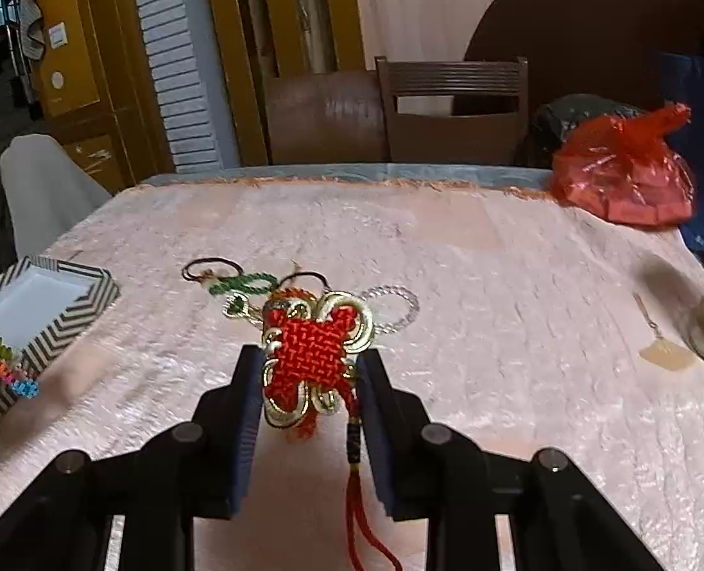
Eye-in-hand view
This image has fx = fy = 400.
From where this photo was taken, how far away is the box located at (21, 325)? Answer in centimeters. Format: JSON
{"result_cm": 36.6}

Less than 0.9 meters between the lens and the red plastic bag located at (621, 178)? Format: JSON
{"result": true}

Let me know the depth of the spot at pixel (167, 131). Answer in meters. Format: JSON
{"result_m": 1.153}

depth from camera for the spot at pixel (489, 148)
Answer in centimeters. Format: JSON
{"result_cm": 90.1}

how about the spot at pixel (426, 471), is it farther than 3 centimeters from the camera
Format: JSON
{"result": true}

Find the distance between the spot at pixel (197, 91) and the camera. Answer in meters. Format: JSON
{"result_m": 1.056}

